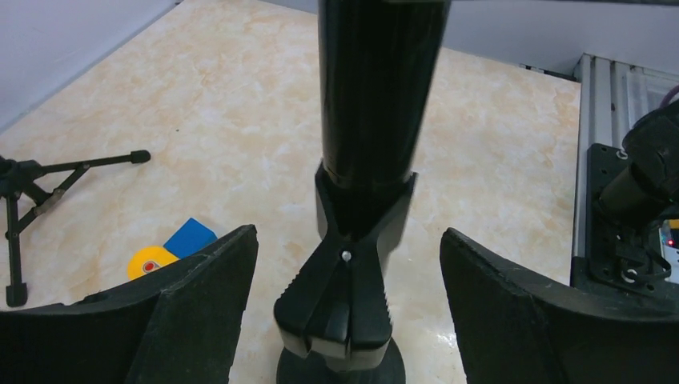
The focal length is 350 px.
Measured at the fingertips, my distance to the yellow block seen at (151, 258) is 25 centimetres.
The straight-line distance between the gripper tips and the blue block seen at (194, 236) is 24 centimetres.
